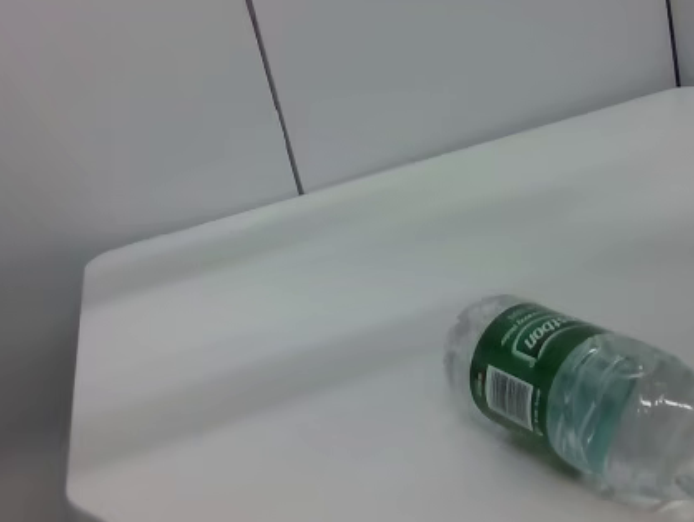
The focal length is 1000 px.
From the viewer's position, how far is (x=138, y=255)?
34.33 inches

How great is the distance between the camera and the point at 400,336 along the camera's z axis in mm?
612

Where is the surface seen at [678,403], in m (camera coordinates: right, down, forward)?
(0.129, 0.055, 0.387)

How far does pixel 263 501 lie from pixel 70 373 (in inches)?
19.17

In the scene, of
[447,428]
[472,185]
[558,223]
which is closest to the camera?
[447,428]

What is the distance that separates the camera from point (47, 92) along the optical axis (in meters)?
0.847

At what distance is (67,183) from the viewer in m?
0.876

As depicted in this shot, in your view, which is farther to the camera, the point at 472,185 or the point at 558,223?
the point at 472,185

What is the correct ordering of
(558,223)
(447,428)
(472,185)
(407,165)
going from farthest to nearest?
1. (407,165)
2. (472,185)
3. (558,223)
4. (447,428)

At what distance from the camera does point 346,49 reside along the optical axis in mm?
900

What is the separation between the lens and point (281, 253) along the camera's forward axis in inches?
31.38

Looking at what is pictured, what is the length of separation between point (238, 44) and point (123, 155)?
0.450 feet

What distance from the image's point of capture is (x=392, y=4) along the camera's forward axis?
2.942 feet

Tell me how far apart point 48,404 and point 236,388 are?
393mm

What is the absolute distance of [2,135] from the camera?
84.9 cm

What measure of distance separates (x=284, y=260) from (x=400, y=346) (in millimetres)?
204

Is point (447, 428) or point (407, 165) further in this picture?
point (407, 165)

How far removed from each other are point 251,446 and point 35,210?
0.424 metres

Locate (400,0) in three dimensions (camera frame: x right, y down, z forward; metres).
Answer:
(0.048, -0.235, 0.897)

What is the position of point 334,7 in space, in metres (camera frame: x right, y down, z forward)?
(-0.011, -0.224, 0.885)

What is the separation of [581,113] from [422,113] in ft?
0.562

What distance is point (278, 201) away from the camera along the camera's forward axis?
930 millimetres
